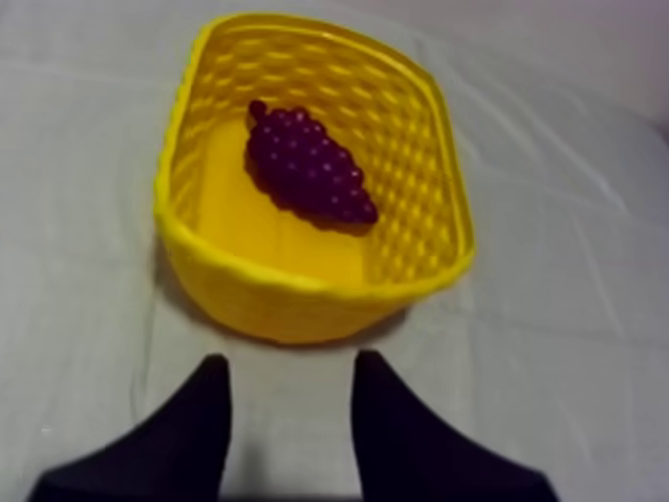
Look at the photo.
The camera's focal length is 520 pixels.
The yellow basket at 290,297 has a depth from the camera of 23.9 cm.
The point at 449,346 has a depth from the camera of 36.8 cm.
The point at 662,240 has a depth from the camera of 53.1 cm.
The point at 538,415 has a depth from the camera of 36.2 cm.
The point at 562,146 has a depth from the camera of 54.4 cm.
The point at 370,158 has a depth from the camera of 40.3 cm.
